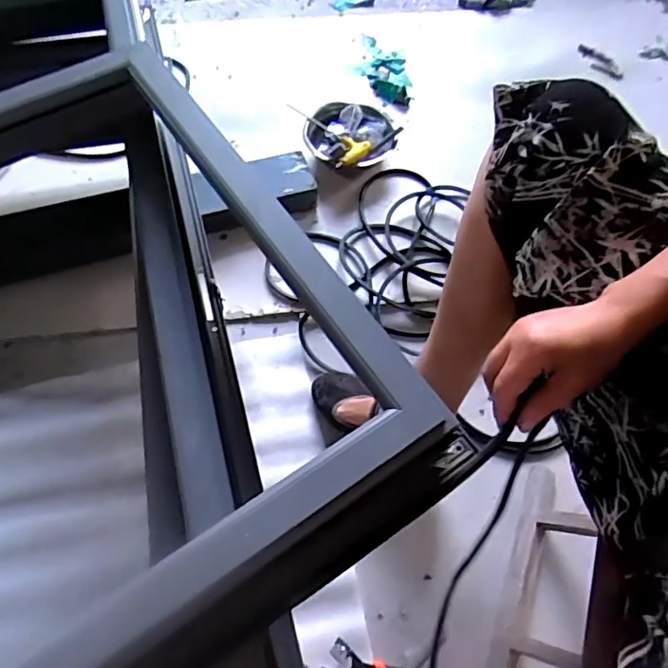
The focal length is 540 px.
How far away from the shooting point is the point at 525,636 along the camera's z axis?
2.242 feet

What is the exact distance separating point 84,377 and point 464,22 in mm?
1199

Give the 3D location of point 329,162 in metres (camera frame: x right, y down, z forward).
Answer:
(-0.008, -0.332, 1.038)

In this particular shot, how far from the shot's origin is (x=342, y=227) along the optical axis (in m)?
1.015

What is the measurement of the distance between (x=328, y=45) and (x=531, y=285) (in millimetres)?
1031

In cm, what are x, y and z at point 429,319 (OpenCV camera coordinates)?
(16.7, -2.6, 93.7)

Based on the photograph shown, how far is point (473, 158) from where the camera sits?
1075mm

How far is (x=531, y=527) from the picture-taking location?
2.476 feet

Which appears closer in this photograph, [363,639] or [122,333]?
[363,639]

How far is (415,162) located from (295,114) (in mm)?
269

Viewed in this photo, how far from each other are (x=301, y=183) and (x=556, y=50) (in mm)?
743

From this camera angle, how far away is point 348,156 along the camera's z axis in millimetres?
1016

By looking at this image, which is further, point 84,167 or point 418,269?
point 84,167

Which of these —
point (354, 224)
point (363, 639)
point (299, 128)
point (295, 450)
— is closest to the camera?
point (363, 639)

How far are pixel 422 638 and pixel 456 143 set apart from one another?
893mm

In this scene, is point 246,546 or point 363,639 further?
point 363,639

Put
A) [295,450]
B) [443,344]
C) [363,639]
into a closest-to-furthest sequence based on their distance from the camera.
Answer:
[443,344] → [363,639] → [295,450]

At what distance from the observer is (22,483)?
781 millimetres

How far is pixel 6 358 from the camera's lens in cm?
90.0

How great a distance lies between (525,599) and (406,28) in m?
1.239

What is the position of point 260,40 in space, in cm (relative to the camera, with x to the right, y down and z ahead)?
(-18.3, -73.1, 133.2)

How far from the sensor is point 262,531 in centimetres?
35.8

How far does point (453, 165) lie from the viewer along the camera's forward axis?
3.568ft
